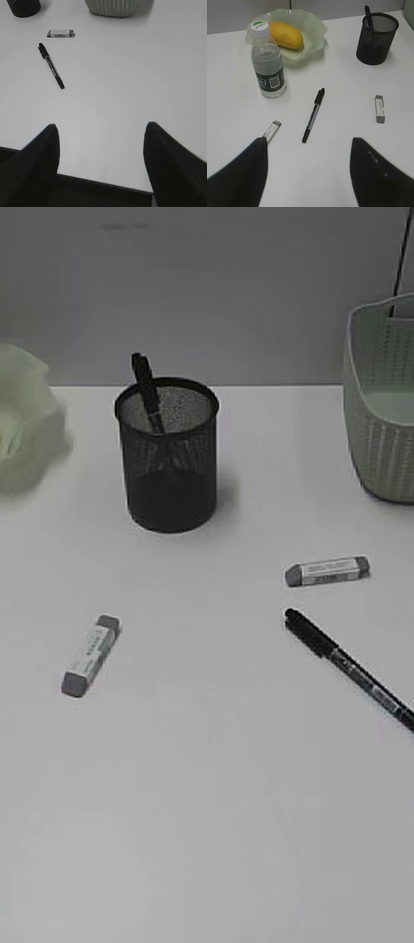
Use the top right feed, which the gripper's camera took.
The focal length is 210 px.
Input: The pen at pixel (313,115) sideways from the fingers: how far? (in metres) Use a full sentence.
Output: The lateral move that lines the hand up with the pen at pixel (313,115) is 0.017m right.
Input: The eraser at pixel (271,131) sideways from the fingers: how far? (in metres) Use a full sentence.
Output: The lateral move that lines the hand up with the eraser at pixel (271,131) is 0.066m left.
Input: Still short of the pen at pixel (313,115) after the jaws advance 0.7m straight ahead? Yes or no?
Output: no
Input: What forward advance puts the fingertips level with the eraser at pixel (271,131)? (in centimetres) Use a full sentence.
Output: The approach-axis offset between the TCP and the eraser at pixel (271,131) is 26.1cm.
